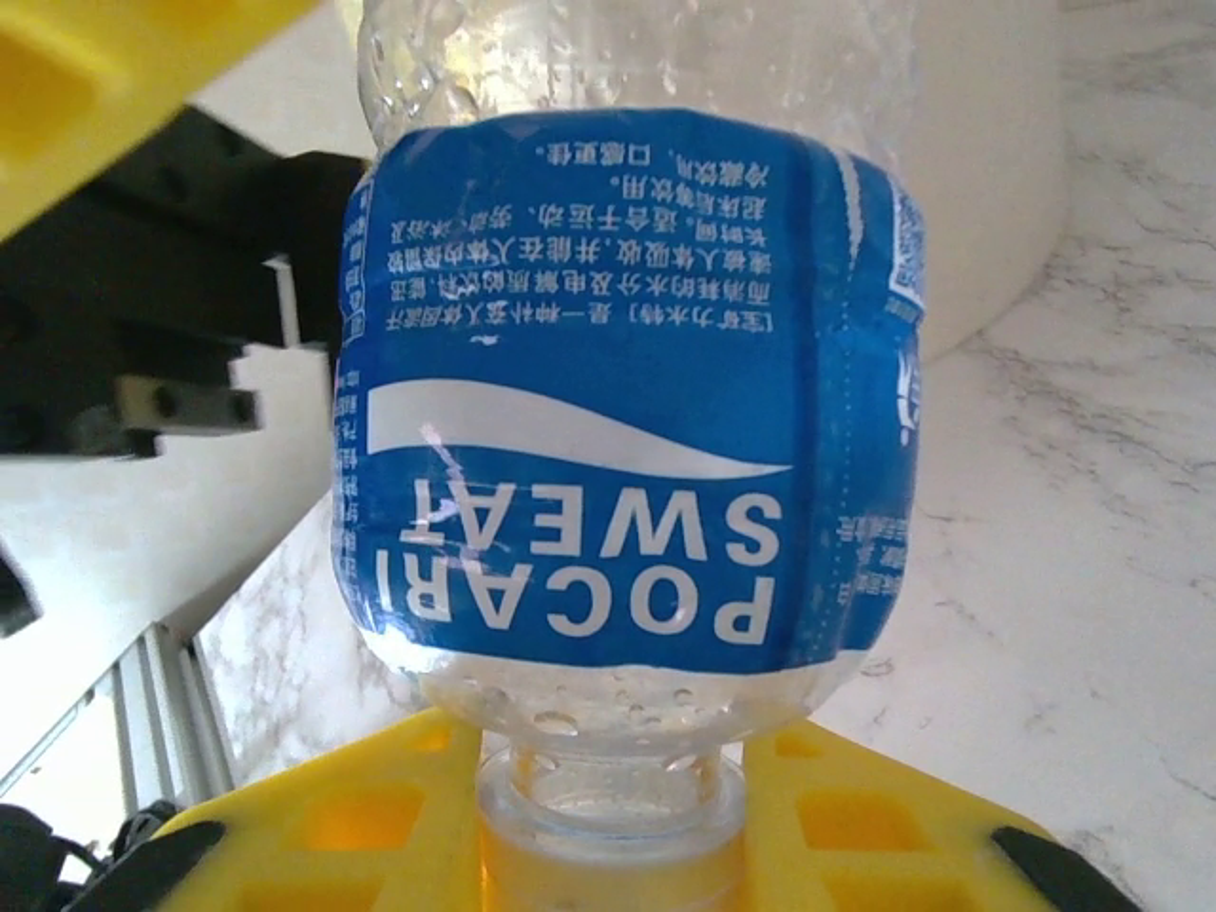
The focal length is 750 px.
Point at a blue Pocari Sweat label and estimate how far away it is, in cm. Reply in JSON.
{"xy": [627, 413], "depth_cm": 5.8}
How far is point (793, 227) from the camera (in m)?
0.061
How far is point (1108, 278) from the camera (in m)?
0.340
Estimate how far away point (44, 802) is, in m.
0.579
